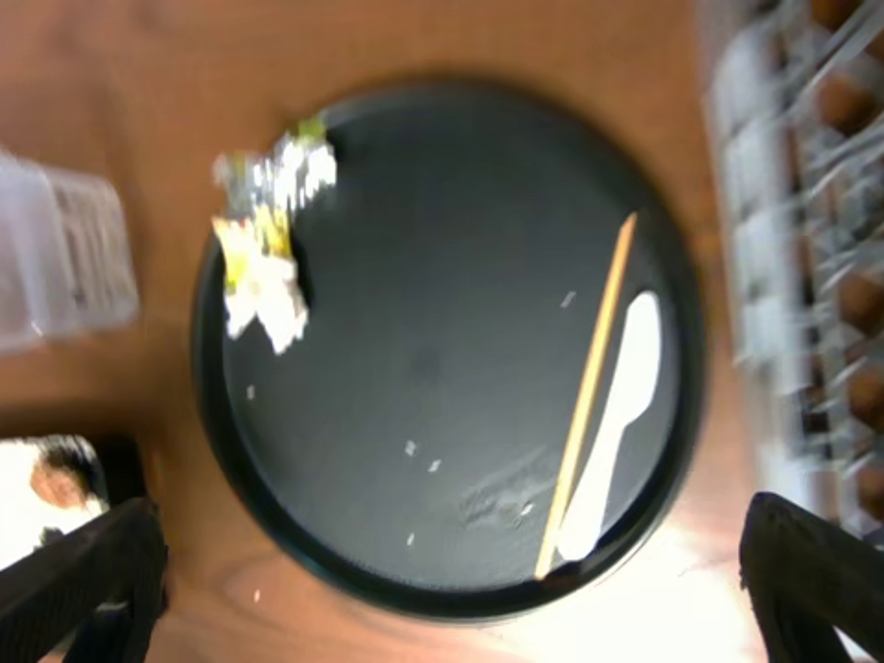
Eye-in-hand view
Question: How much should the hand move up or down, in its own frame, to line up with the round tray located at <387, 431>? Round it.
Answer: down: 17 centimetres

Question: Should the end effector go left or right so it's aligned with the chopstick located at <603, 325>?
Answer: right

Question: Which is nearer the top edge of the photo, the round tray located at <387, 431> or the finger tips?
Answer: the round tray located at <387, 431>

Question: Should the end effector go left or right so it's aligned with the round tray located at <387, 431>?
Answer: left

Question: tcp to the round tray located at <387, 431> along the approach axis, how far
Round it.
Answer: 29 centimetres

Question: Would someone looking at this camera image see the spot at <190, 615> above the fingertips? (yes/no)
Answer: no

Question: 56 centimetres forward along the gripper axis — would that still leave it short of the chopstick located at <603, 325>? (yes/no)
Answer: no

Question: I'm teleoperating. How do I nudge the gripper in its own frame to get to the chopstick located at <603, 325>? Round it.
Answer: right: 9 centimetres; down: 8 centimetres; forward: 27 centimetres

